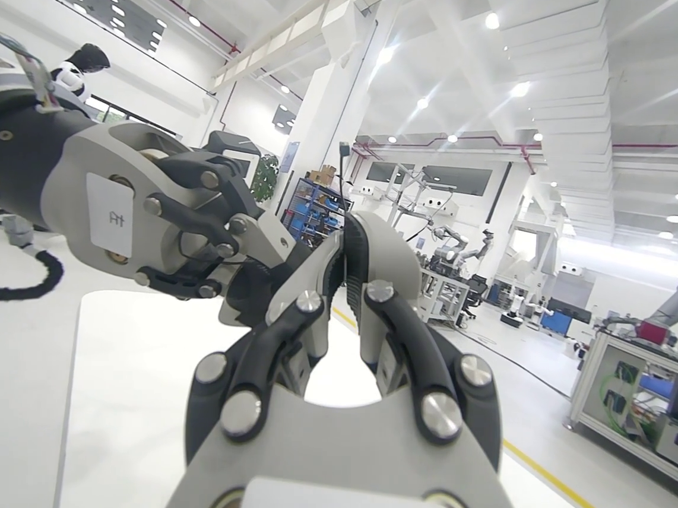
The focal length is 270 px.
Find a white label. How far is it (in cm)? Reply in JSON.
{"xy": [110, 200], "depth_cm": 11.7}
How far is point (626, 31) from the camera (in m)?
3.484
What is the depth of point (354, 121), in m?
5.370
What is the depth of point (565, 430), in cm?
229.9
